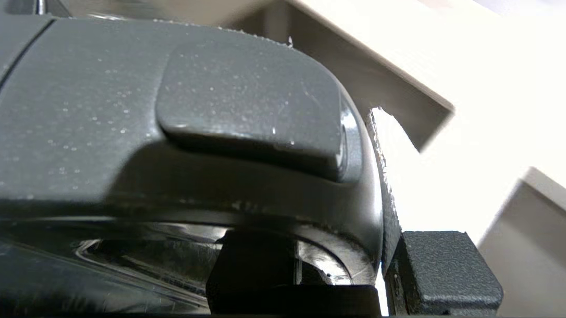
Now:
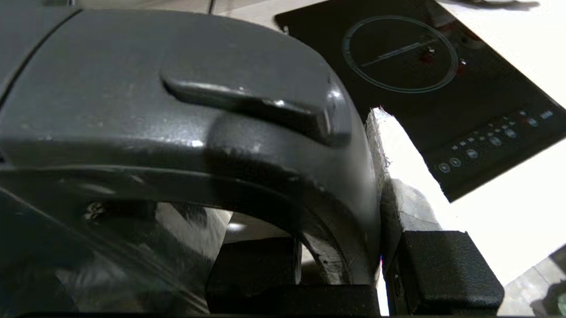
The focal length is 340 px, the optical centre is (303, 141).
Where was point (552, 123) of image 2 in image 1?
out of view
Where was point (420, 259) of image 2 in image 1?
on the gripper
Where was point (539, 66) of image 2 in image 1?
out of view
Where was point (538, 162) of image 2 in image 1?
out of view
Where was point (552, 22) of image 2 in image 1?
out of view
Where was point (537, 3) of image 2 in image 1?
out of view
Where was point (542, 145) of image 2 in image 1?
out of view
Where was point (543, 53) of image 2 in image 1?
out of view
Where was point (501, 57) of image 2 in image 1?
out of view
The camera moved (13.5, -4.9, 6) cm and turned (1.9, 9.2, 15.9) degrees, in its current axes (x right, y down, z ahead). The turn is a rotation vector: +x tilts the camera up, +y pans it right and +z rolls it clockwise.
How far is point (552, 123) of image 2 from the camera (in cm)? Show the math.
Same point in image 1: out of view, so can't triangulate
Depth by eye ≈ 49.4 cm
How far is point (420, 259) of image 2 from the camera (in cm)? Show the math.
Same point in image 1: it moves with the camera, so can't triangulate
Depth by eye ≈ 7.2 cm
